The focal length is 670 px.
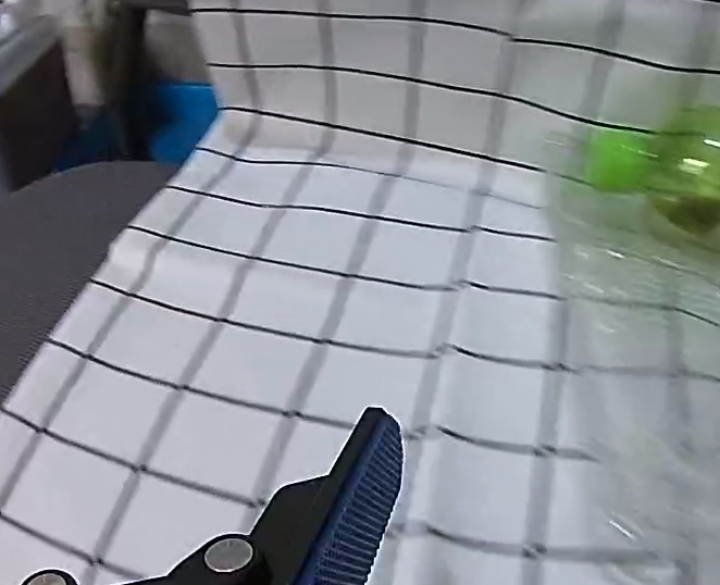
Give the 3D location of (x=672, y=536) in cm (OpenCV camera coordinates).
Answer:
(9.4, 8.0, 18.6)

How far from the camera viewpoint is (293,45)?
33.9cm

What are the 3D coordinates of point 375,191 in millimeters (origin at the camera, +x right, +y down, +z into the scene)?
(8, -52, 346)

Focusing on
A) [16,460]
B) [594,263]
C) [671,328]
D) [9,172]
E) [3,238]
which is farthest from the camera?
[9,172]

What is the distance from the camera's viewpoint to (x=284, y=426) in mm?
243

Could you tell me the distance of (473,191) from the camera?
0.341 m

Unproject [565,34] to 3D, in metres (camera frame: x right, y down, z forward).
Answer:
(0.093, -0.124, 0.292)

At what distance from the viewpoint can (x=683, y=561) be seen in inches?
7.03

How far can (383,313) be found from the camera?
28.2 centimetres

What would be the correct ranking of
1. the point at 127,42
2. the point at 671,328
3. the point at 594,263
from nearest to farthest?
the point at 671,328 < the point at 594,263 < the point at 127,42

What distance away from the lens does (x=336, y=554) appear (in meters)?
0.088

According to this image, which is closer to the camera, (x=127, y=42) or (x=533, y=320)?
(x=533, y=320)

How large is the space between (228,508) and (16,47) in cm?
79.3

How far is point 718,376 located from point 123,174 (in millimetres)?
323

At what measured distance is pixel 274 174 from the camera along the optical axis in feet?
1.189

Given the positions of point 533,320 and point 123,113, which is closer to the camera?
point 533,320

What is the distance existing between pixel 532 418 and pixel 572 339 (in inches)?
1.69

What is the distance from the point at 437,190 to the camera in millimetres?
344

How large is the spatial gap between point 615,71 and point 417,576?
0.247 meters

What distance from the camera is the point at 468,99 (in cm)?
34.2

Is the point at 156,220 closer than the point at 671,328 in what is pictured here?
No

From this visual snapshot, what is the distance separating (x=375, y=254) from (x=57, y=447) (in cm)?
16.5

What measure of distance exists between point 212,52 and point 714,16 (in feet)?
0.869
